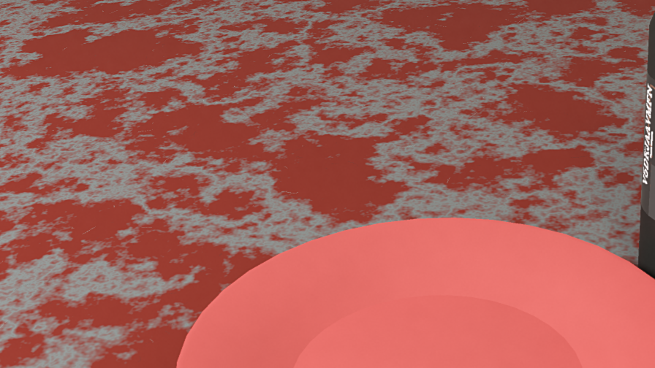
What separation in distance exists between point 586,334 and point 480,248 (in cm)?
8.6

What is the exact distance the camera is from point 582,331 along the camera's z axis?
1.750 feet

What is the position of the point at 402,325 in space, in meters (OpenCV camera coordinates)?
(0.038, 0.072, 0.557)

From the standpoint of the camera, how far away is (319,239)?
23.84 inches

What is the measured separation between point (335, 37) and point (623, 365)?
0.524m

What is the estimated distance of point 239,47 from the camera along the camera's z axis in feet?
3.156

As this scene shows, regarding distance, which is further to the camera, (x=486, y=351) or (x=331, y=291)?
(x=331, y=291)

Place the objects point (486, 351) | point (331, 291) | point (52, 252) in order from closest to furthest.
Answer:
point (486, 351) → point (331, 291) → point (52, 252)

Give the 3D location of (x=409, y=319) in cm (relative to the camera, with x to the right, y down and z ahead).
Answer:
(4.2, 7.0, 56.1)

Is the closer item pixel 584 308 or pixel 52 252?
pixel 584 308

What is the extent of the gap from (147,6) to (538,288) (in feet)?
2.127

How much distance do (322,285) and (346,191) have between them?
13.0 cm

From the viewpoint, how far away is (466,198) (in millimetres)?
679

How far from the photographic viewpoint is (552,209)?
65.6cm

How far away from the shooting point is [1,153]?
0.805 m

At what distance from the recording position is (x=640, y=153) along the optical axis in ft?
2.334

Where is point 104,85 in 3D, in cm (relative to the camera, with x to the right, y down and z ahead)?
(-18.7, -8.3, 91.1)

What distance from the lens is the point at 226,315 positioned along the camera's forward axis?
553 millimetres

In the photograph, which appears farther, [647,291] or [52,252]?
[52,252]

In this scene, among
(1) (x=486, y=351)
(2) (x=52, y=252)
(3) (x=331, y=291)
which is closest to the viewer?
(1) (x=486, y=351)

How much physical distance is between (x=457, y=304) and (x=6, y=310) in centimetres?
25.2

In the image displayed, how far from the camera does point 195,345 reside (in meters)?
0.529

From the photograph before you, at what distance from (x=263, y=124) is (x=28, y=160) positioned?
0.173 metres
